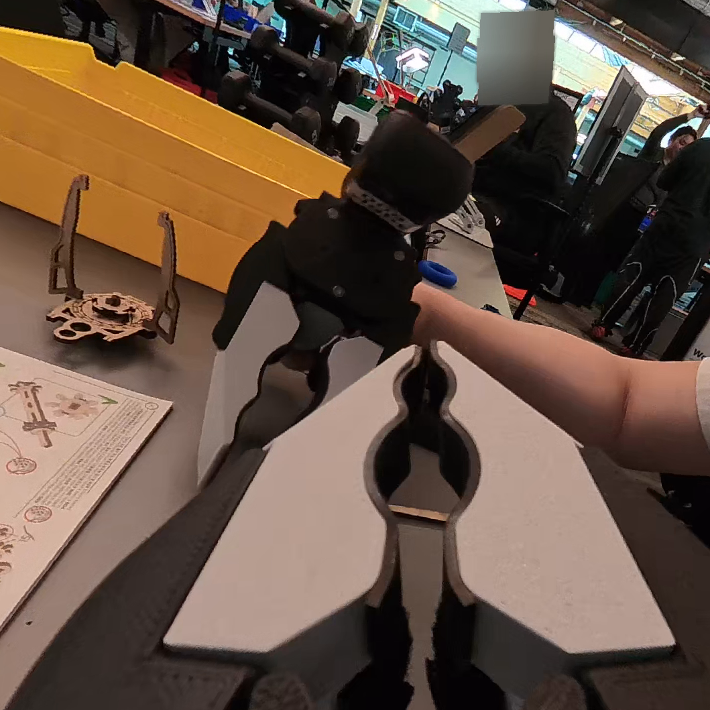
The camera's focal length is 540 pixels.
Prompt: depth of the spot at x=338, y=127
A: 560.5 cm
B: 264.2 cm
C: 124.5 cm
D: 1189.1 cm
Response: C: 124.5 cm

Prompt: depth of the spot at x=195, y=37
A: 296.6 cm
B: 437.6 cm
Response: B: 437.6 cm

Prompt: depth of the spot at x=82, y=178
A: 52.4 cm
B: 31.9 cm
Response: B: 31.9 cm

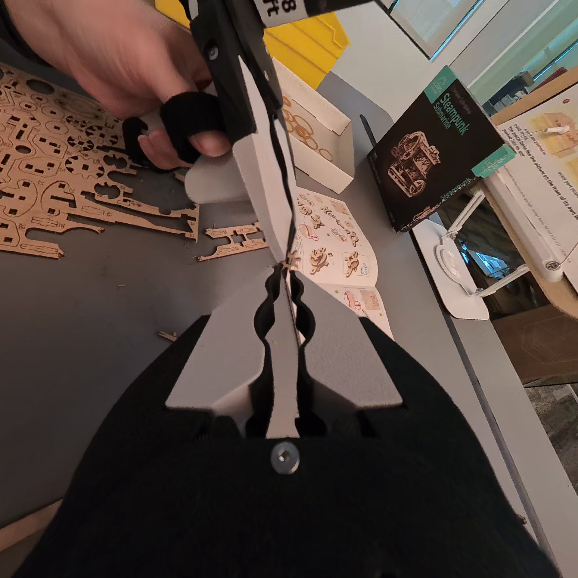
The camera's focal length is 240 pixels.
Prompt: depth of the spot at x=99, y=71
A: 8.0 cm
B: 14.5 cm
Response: B: 14.5 cm

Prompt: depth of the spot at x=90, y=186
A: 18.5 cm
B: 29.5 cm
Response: A: 18.5 cm

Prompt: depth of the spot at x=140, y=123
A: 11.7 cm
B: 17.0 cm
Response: B: 17.0 cm

